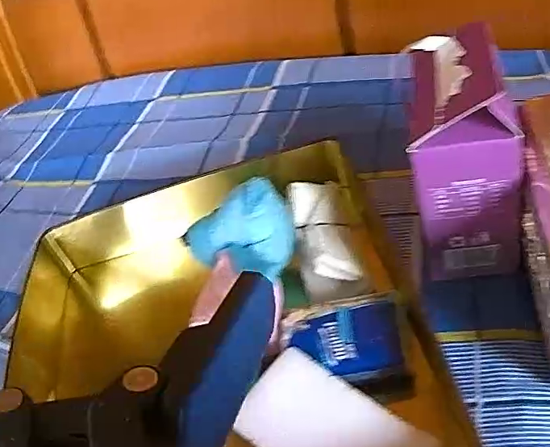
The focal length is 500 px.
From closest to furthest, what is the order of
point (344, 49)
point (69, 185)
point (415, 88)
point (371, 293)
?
1. point (415, 88)
2. point (371, 293)
3. point (69, 185)
4. point (344, 49)

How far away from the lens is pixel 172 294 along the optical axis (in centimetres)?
38.1

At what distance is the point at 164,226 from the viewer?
0.42 metres

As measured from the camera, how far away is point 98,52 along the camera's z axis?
2.291 ft

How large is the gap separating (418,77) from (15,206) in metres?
0.48

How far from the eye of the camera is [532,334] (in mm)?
266

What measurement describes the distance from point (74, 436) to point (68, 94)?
0.74 meters

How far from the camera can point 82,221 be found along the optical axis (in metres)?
0.40

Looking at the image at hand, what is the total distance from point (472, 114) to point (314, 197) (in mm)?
158

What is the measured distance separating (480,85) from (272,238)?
158 mm

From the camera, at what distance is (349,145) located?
44.5 centimetres

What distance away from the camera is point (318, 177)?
0.40 meters

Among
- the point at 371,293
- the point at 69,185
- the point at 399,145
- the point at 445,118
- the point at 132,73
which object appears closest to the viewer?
the point at 445,118

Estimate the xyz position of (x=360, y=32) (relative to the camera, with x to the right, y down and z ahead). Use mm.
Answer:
(98, -231, 566)

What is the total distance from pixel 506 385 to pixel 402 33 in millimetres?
442

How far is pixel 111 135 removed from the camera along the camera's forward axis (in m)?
0.58

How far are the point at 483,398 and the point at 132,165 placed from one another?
1.346ft

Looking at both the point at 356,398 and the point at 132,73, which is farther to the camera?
the point at 132,73

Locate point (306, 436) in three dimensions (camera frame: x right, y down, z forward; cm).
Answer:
(1.0, 10.7, 23.6)

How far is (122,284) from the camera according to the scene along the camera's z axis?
0.40m

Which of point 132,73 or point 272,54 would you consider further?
point 132,73

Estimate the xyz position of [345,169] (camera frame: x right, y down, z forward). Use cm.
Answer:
(5.4, -4.1, 37.5)

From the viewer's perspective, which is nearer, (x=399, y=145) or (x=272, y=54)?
(x=399, y=145)
